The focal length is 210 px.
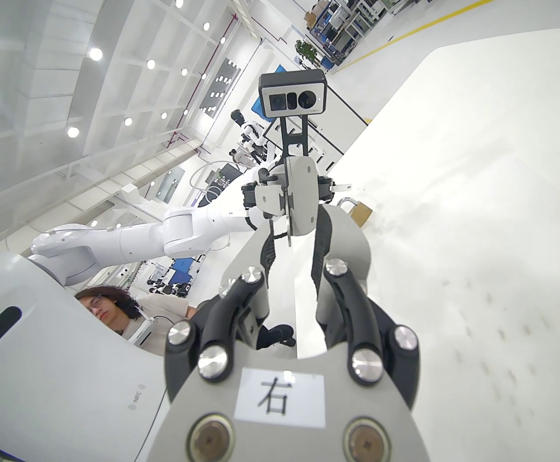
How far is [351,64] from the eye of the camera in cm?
451.6

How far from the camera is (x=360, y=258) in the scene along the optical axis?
92 millimetres

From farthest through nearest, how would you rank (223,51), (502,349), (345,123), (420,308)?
(223,51)
(345,123)
(420,308)
(502,349)

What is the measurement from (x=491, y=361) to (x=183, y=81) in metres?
6.942

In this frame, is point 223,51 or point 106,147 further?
point 223,51

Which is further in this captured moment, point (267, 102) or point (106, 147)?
point (106, 147)

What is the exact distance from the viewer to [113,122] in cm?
408.1

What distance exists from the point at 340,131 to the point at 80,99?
13.544 ft

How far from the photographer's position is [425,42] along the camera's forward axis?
2226 millimetres

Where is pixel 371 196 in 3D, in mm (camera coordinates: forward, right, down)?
(408, 171, -44)

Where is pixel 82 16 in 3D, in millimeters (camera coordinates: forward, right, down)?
(2282, -2654, -2657)

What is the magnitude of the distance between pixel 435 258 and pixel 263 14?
281.18 inches

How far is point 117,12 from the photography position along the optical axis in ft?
8.635

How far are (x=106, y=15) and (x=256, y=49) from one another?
378.9 cm

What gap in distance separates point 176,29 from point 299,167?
5904 mm

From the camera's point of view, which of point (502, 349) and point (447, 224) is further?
point (447, 224)

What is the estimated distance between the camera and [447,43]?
1.833 metres

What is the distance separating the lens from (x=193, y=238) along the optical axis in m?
0.471

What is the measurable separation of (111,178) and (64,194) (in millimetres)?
1069

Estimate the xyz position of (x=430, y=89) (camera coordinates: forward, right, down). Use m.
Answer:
(0.411, 0.299, -0.264)

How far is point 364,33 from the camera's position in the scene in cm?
470.7

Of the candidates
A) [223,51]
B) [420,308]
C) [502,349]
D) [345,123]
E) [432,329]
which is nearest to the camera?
[502,349]

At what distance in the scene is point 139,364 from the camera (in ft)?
1.200
